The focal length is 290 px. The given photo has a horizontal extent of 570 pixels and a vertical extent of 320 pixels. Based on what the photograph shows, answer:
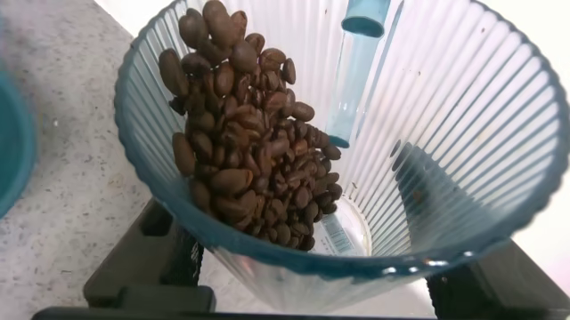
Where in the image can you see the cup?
(436, 134)

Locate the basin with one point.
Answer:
(10,142)

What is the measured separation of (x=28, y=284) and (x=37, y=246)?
24 millimetres

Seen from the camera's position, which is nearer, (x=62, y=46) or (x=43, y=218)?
(x=43, y=218)

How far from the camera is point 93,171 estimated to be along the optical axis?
0.24m

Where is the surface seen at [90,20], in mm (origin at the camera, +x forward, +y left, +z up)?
(267, 180, 133)

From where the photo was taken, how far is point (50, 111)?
0.737ft

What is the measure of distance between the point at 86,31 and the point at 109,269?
28.0 centimetres

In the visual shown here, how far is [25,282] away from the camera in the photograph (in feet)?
0.62

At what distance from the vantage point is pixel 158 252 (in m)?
0.07

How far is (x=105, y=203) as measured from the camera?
0.776ft

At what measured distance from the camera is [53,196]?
21.2cm

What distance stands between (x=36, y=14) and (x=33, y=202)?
15.6cm

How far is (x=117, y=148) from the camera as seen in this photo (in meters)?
0.25

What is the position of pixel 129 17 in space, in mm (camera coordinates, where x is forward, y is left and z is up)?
(289, 155, 147)

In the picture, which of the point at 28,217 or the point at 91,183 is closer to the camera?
the point at 28,217

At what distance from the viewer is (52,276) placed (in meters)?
0.20

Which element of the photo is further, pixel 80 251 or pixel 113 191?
pixel 113 191

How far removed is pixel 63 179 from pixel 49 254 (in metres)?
0.06
